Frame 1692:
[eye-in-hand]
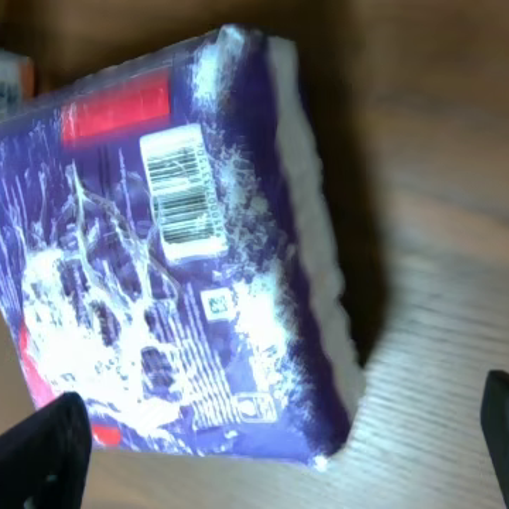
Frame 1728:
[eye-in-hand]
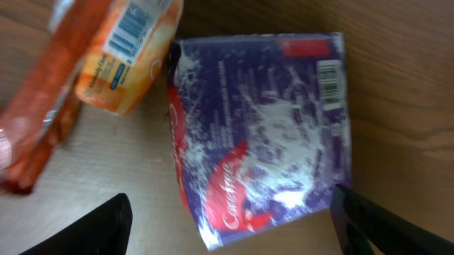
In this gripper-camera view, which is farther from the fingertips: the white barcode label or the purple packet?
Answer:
the white barcode label
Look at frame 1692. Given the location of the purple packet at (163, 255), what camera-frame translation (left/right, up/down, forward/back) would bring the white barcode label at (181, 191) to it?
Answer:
6 millimeters left; 17 millimeters down; 7 millimeters forward
